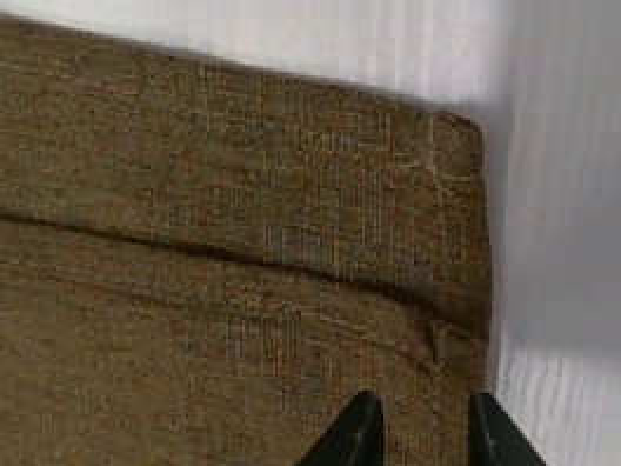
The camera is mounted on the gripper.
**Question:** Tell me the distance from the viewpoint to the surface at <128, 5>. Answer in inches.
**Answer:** 6.6 in or so.

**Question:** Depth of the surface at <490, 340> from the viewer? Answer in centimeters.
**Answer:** The surface at <490, 340> sits about 16.0 cm away.

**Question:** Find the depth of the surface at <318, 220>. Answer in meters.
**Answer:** The depth is 0.166 m.

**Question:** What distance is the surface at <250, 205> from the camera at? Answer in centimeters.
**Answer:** The camera is 17.1 cm from the surface at <250, 205>.

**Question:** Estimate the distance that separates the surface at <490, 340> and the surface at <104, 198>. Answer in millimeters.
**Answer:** Straight line: 78 mm.

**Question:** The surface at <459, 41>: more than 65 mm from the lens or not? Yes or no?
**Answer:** yes

